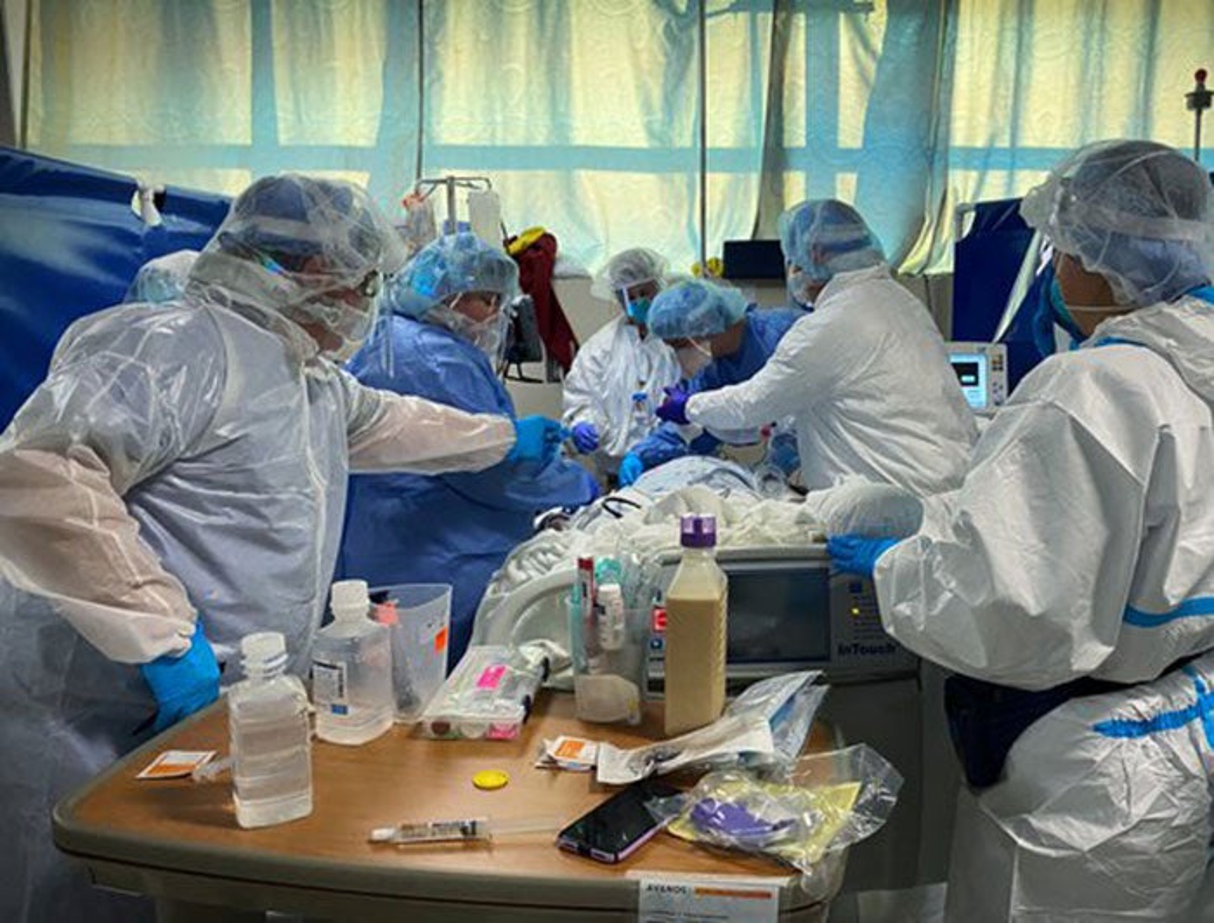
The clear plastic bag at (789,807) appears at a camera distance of 1.14 meters.
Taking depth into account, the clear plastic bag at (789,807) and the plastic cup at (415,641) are 0.44 meters apart.
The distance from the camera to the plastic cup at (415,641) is 1.36 meters.
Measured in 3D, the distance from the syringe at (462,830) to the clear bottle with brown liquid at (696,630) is 0.30 meters.
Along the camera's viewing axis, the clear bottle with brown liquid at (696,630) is 1.27 meters out.
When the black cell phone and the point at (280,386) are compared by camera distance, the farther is the point at (280,386).
